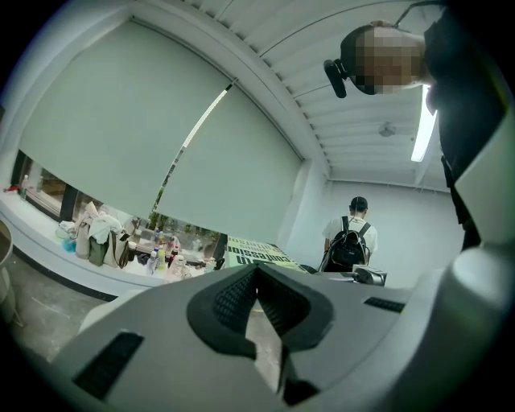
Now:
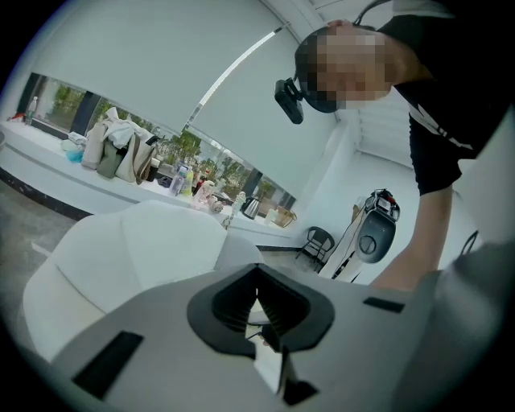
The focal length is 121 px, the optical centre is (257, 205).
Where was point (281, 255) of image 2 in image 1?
hidden
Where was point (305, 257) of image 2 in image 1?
hidden
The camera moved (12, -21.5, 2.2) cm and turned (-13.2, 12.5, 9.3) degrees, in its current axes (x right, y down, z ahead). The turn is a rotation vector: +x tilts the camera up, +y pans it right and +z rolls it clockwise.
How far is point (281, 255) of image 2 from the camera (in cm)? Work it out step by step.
In image 1: hidden, so can't triangulate
Depth ≈ 186.8 cm
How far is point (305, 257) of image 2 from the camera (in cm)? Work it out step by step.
In image 1: hidden, so can't triangulate
Depth ≈ 232.3 cm
